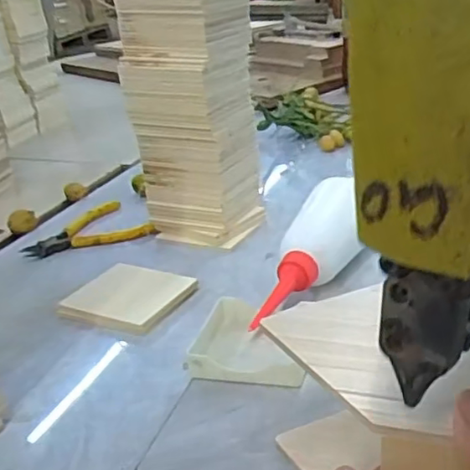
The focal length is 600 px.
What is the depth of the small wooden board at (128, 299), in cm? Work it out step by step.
Edges: (58, 312), (198, 283)
Physical span parallel to the image plane ≈ 11.5 cm
Apparent span = √((198 - 58)² + (312 - 283)²) = 143 px
Depth = focal length × physical span / apparent span = 600 × 11.5 / 143 = 48.3 cm
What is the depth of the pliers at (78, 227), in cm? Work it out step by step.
Edges: (22, 251), (153, 225)
Physical span parallel to the image plane ≈ 13.7 cm
Apparent span = √((153 - 22)² + (251 - 225)²) = 134 px
Depth = focal length × physical span / apparent span = 600 × 13.7 / 134 = 61.3 cm
